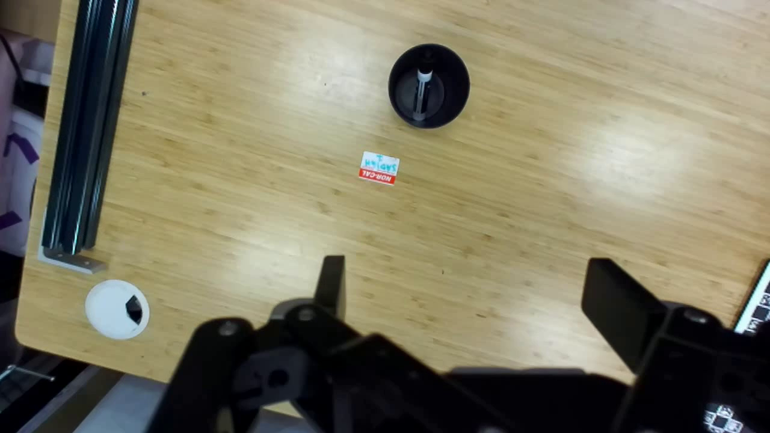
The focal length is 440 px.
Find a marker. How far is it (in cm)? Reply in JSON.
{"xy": [423, 93], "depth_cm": 53.4}
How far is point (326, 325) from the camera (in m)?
0.110
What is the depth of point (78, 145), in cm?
58.1
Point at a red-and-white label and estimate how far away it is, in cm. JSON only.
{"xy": [379, 168], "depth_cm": 62.1}
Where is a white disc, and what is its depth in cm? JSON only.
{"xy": [109, 308], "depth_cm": 66.0}
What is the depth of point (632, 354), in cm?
13.0
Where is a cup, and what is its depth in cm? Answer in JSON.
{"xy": [452, 91], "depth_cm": 53.7}
